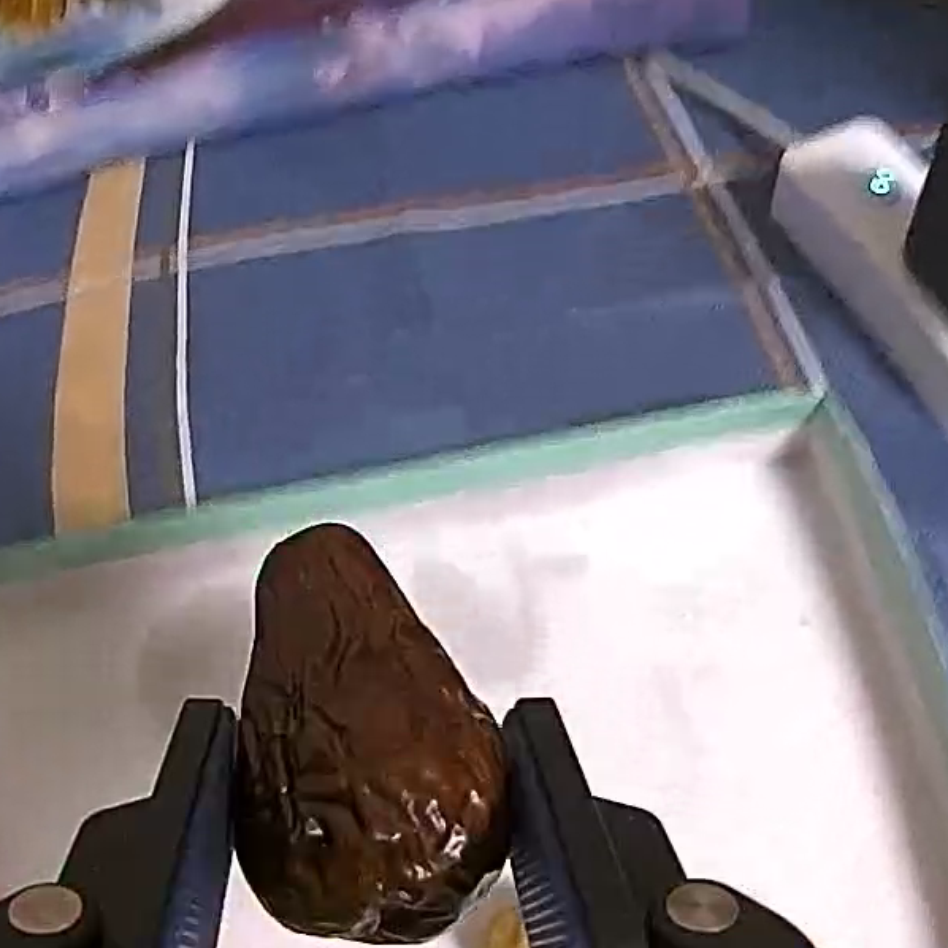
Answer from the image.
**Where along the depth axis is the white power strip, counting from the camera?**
28.6 centimetres

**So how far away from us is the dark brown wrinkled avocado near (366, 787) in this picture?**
10.3 centimetres

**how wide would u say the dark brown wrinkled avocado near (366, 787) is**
3.0 centimetres

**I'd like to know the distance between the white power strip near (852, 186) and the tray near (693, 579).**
14.9 centimetres

